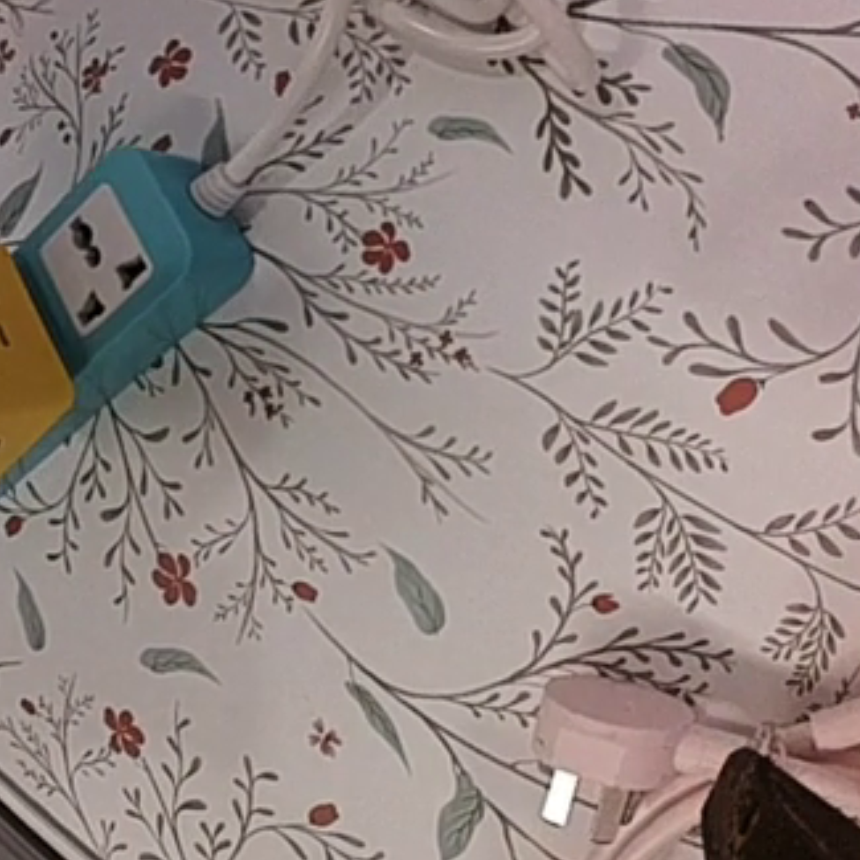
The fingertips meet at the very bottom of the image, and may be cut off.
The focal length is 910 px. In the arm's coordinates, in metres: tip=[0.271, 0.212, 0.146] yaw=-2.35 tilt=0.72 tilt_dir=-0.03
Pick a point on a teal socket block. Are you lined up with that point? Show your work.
Teal socket block: at (128, 268)
Going straight down, the gripper lands at: (605, 600)
Error right in the picture ≈ -0.121 m
Error up in the picture ≈ 0.090 m
Picture right, in the arm's axes = (cos(yaw), sin(yaw)) = (cos(-2.35), sin(-2.35)) = (-0.703, -0.711)
Picture up, in the arm's axes = (-sin(yaw), cos(yaw)) = (0.711, -0.703)
Move = error right × picture right + error up × picture up = -0.121 × (-0.703, -0.711) + 0.090 × (0.711, -0.703) = (0.149, 0.023) m
New position = tip + move = (0.271, 0.212) + (0.149, 0.023) = (0.420, 0.235) m
Length of the move = √(0.149² + 0.023²) = 0.151 m
Lined up (within 0.02 m)? 0.151 ≥ 0.02, so no
